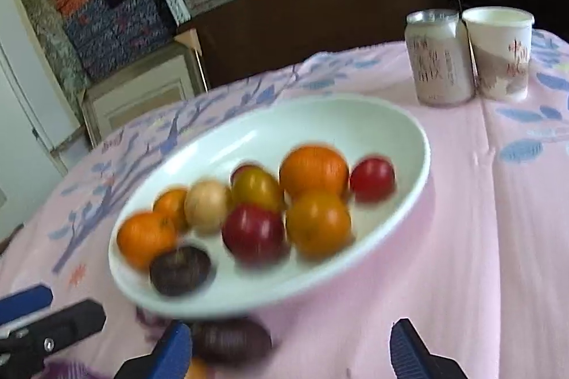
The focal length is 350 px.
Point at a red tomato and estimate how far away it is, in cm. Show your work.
Pixel: (374, 173)
Edge pixels: (372, 156), (372, 202)
Size in the image = 202 - 156 = 46 px
Real size ≈ 3.0 cm
Distance from the camera = focal length × real size / size in the image = 350 × 3.0 / 46 = 22.8 cm
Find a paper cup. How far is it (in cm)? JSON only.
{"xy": [498, 33], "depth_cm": 23.4}
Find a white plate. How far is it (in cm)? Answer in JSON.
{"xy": [362, 126], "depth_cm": 29.7}
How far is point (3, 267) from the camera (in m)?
0.386
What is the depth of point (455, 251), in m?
0.190
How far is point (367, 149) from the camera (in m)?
0.283
